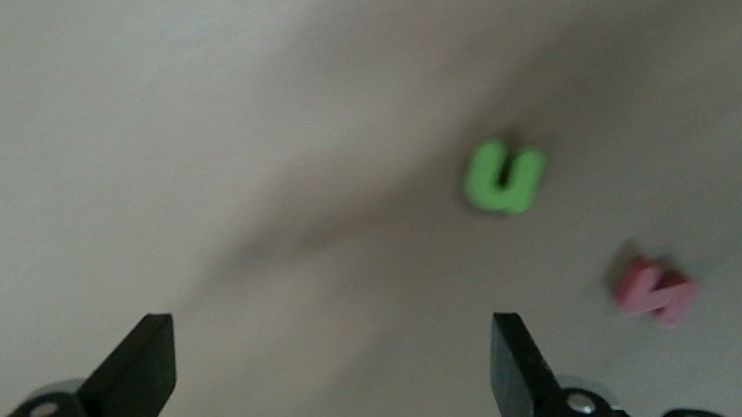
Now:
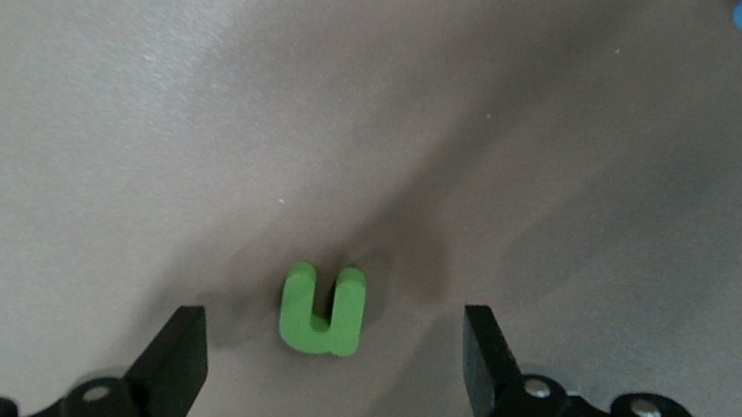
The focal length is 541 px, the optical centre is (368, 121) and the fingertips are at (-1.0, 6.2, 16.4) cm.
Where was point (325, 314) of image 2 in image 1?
[501, 180]
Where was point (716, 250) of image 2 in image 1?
out of view
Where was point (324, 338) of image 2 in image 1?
[501, 197]
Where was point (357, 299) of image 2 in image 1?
[532, 169]
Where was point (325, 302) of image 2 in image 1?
[503, 170]
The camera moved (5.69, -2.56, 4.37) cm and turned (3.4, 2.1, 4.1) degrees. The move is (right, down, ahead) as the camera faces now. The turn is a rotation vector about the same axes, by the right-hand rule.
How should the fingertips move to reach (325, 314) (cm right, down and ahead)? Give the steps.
Same point in image 1: (501, 180)
Lens distortion: small
With the camera's turn undone = (501, 180) rotated by (-3.4, -2.1, -4.1) degrees = (486, 203)
Parallax in x = 486 - 325 = 161 px
Pixels from centre = 486 - 368 = 118 px
Depth = (focal length * move right - pixels from centre * move ahead) / parallax = (541 * 5.69 - 118 * 4.37) / 161 = (3078.29 - 515.66) / 161 = 2562.63 / 161 = 15.9 cm
Right of the camera = (x - centre x) * depth / focal length = (325 - 368) * 15.9 / 541 = -1.3 cm
Down from the camera = (y - centre y) * depth / focal length = (314 - 121) * 15.9 / 541 = 5.7 cm
From the fingertips = (right, down, depth) - fingertips = (-1.3, 5.7, 15.9) - (-1.0, 6.2, 16.4) = (-0.3, -0.5, -0.5) cm
Between the fingers? yes
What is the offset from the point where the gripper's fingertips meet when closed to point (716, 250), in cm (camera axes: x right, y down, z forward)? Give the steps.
Same point in image 1: out of view, so can't triangulate
Depth: about 16.0 cm
Right of the camera = (x - centre x) * depth / focal length = (716 - 368) * 16.0 / 541 = 10.3 cm
Down from the camera = (y - centre y) * depth / focal length = (250 - 121) * 16.0 / 541 = 3.8 cm
From the fingertips = (right, down, depth) - fingertips = (10.3, 3.8, 16.0) - (-1.0, 6.2, 16.4) = (11.3, -2.4, -0.4) cm
Between the fingers? no
